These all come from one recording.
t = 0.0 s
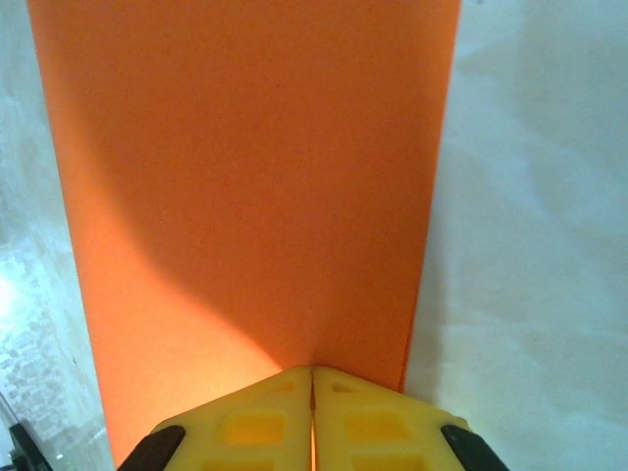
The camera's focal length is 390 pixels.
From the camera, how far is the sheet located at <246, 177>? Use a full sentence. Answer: From the viewpoint of this photo, the sheet located at <246, 177> is 86 mm away.
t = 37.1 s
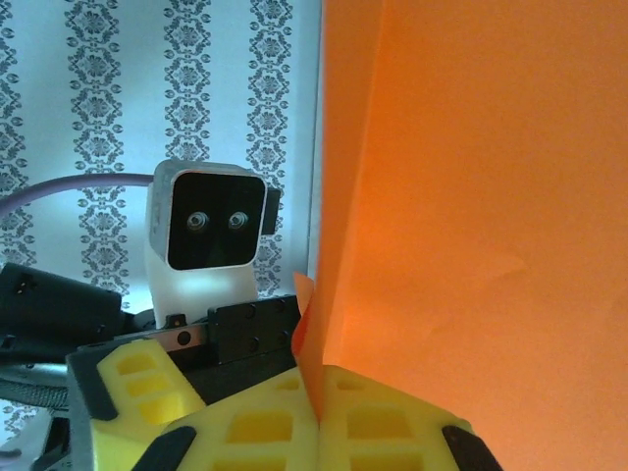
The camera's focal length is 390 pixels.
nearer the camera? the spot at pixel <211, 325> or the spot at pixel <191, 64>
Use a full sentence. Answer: Of the spot at pixel <211, 325> and the spot at pixel <191, 64>, the one in front from the camera's view is the spot at pixel <211, 325>.
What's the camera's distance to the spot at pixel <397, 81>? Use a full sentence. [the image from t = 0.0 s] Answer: Looking through the camera, the spot at pixel <397, 81> is about 61 mm away.
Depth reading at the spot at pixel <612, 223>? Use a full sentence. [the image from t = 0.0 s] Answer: The spot at pixel <612, 223> is at a depth of 49 mm.
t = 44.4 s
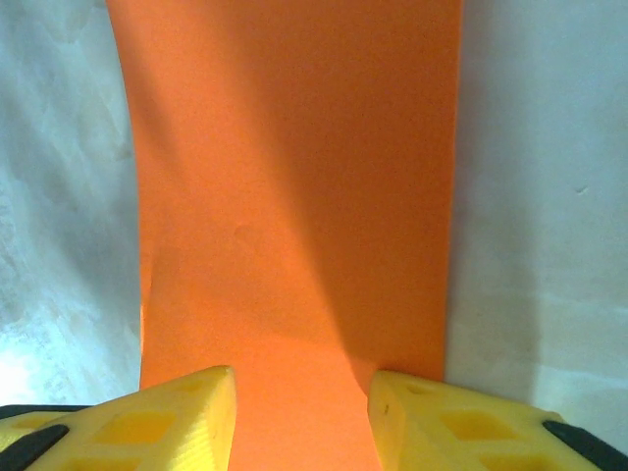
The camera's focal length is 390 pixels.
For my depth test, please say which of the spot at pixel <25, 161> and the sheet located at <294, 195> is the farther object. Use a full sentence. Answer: Measured from the camera, the farther of the spot at pixel <25, 161> and the sheet located at <294, 195> is the spot at pixel <25, 161>.
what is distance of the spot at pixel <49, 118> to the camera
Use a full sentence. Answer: Along the camera's viewing axis, the spot at pixel <49, 118> is 156 mm out.
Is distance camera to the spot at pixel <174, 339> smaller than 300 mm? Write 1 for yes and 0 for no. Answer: 1
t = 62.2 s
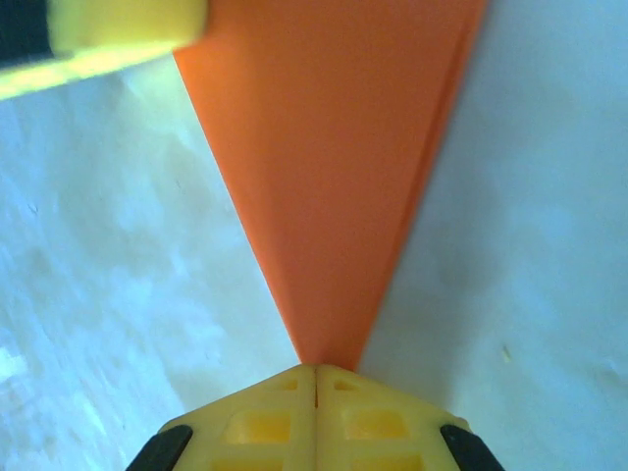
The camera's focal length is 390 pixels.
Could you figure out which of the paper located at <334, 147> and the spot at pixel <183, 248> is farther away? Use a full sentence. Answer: Of the two, the paper located at <334, 147> and the spot at pixel <183, 248>, the farther is the spot at pixel <183, 248>.
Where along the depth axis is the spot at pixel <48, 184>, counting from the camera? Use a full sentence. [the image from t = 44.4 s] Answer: The z-distance from the camera to the spot at pixel <48, 184> is 176 mm.
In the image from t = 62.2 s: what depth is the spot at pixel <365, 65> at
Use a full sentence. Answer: The spot at pixel <365, 65> has a depth from the camera of 75 mm.
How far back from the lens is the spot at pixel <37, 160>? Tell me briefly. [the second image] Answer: The depth of the spot at pixel <37, 160> is 587 mm.
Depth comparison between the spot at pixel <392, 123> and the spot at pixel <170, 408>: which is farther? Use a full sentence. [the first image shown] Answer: Between the spot at pixel <392, 123> and the spot at pixel <170, 408>, the object deeper in the scene is the spot at pixel <170, 408>.
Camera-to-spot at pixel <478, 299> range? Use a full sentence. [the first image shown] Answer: The range from the camera to the spot at pixel <478, 299> is 63 mm.
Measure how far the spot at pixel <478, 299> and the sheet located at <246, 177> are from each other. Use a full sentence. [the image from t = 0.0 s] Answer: The spot at pixel <478, 299> and the sheet located at <246, 177> are 53 mm apart.
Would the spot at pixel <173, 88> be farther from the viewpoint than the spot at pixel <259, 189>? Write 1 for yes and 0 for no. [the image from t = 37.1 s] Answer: 1
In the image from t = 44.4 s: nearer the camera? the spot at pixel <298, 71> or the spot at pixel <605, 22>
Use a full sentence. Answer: Between the spot at pixel <298, 71> and the spot at pixel <605, 22>, the lens is nearest to the spot at pixel <605, 22>.
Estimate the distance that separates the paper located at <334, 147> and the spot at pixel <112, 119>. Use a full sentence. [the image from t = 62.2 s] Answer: A straight line from the paper located at <334, 147> to the spot at pixel <112, 119> would be 80 mm long.
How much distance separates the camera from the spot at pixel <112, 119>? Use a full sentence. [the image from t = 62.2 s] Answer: The spot at pixel <112, 119> appears at a camera distance of 120 mm.
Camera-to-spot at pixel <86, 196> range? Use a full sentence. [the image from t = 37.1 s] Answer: The estimated depth of the spot at pixel <86, 196> from the camera is 604 mm.
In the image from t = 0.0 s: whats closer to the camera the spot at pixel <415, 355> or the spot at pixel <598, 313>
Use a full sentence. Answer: Of the spot at pixel <415, 355> and the spot at pixel <598, 313>, the camera is closer to the spot at pixel <598, 313>.
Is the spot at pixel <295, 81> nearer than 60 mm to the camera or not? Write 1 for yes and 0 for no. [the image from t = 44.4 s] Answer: 0
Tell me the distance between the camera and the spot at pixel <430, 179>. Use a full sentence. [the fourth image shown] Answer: The z-distance from the camera to the spot at pixel <430, 179> is 74 mm.
